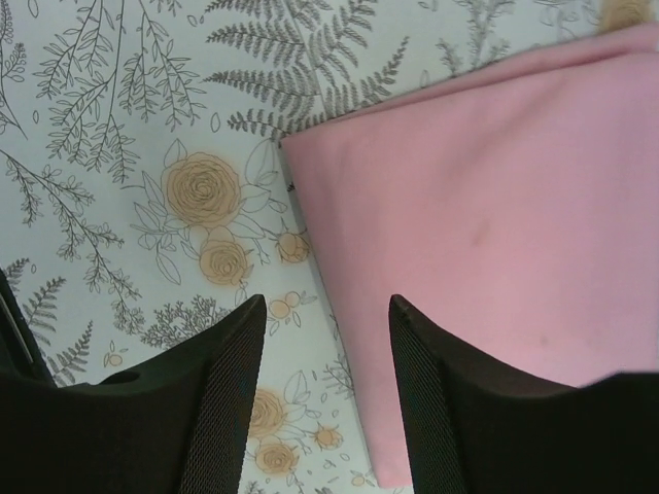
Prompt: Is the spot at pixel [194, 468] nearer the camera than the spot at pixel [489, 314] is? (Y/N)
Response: Y

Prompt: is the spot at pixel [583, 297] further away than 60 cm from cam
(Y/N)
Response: N

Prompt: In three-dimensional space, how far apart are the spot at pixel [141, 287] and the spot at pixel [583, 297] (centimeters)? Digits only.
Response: 25.2

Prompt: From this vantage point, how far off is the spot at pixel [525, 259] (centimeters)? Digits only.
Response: 21.9

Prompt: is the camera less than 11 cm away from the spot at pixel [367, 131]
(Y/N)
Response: N

